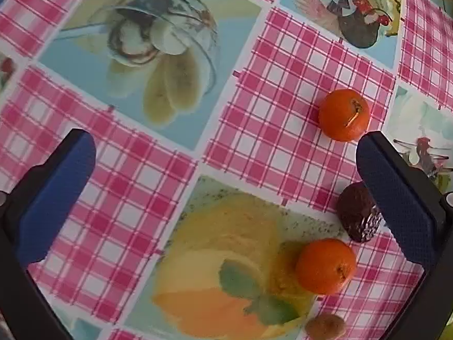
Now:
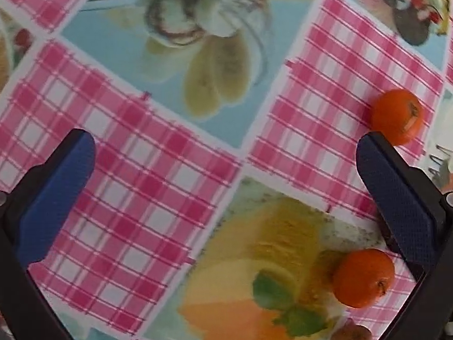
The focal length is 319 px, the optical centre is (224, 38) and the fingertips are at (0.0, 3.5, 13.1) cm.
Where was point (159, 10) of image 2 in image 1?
[120, 35]
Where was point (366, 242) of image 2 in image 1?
[327, 233]
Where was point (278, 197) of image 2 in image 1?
[233, 193]
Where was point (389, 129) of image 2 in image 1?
[334, 127]
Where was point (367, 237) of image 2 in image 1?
[327, 229]
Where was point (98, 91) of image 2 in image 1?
[71, 107]
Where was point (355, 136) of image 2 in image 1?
[305, 135]
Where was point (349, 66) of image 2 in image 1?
[295, 72]
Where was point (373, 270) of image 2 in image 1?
[334, 258]
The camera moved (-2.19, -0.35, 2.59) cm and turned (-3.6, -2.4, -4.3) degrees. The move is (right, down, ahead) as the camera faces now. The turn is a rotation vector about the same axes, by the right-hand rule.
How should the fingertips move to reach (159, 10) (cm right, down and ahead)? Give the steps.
Match in image 1: (120, 35)
Lens distortion: too large to triangulate
Depth by eye ≈ 16.9 cm
Right of the camera = (x - centre x) · depth / focal length = (159 - 224) · 16.9 / 319 = -3.4 cm
Down from the camera = (y - centre y) · depth / focal length = (10 - 38) · 16.9 / 319 = -1.5 cm
From the fingertips = (right, down, depth) - fingertips = (-3.4, -1.5, 16.9) - (0.0, 3.5, 13.1) = (-3.4, -5.0, 3.8) cm
Between the fingers? no
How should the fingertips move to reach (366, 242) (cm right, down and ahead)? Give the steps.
Match in image 1: (327, 233)
Lens distortion: too large to triangulate
Depth by eye ≈ 15.3 cm
Right of the camera ≈ 8.8 cm
Down from the camera ≈ 12.6 cm
From the fingertips = (right, down, depth) - fingertips = (8.8, 12.6, 15.3) - (0.0, 3.5, 13.1) = (8.8, 9.1, 2.2) cm
Between the fingers? no
